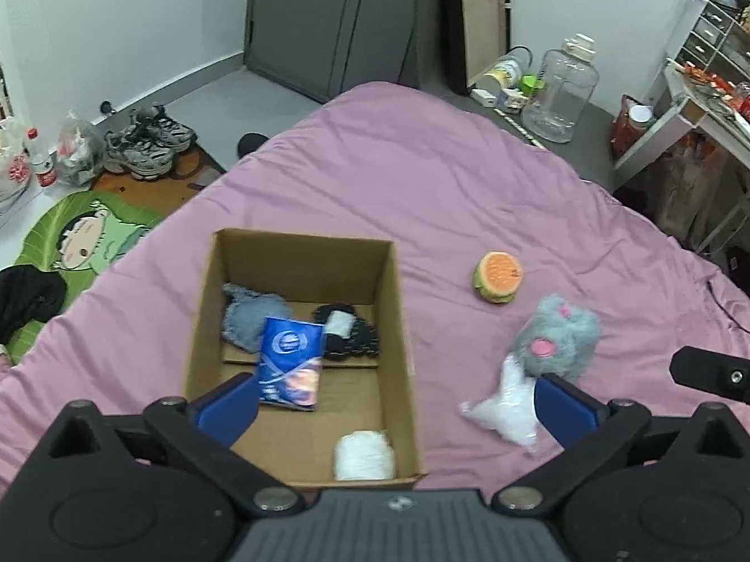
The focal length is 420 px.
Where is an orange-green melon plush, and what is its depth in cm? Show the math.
Location: (497, 277)
Opposite edges: (475, 266), (518, 288)
Span in the image = √((518 − 475)² + (288 − 266)²) = 48 px
Real span ≈ 5.3 cm
Distance = focal length × real span / span in the image = 420 × 5.3 / 48 = 46.4 cm
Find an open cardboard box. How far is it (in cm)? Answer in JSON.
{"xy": [401, 329], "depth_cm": 30.4}
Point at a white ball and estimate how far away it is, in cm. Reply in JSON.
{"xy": [364, 456], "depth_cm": 28.9}
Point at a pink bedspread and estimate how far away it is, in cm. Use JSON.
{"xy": [432, 172], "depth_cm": 55.7}
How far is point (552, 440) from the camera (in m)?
0.351
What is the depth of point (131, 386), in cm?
30.8
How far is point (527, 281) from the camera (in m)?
0.481
